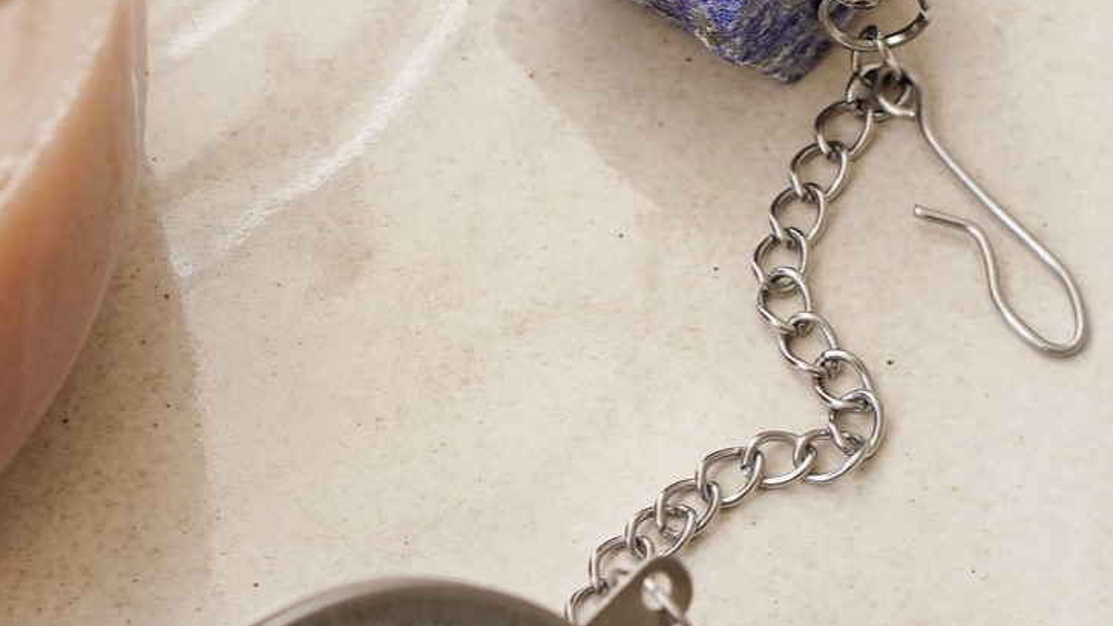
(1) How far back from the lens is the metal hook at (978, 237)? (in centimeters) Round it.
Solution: The range from the camera to the metal hook at (978, 237) is 28 centimeters.
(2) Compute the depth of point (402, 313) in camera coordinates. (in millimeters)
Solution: Point (402, 313) appears at a camera distance of 277 millimeters.
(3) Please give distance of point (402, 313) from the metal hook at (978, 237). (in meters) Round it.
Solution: The distance separating point (402, 313) and the metal hook at (978, 237) is roughly 0.04 meters.
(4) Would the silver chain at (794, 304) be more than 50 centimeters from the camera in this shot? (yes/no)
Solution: no
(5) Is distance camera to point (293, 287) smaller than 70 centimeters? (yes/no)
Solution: yes
